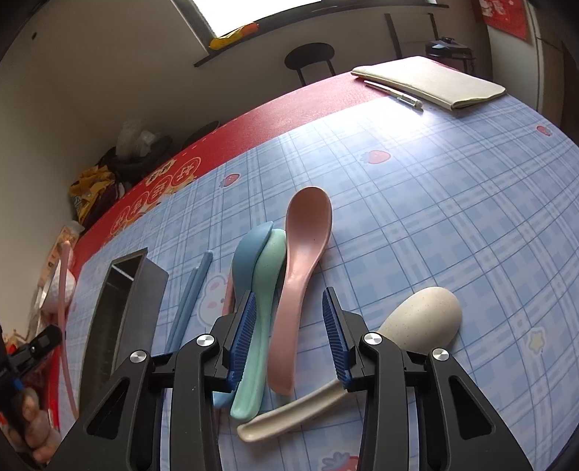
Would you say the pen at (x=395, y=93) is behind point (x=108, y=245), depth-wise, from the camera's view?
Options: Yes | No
No
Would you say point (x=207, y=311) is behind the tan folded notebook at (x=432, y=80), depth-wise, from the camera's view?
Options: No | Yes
No
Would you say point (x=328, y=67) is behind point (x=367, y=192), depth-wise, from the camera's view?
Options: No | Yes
Yes
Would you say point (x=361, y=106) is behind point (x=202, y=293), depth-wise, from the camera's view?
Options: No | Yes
Yes
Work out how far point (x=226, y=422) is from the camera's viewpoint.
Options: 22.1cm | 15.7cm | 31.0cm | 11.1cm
11.1cm
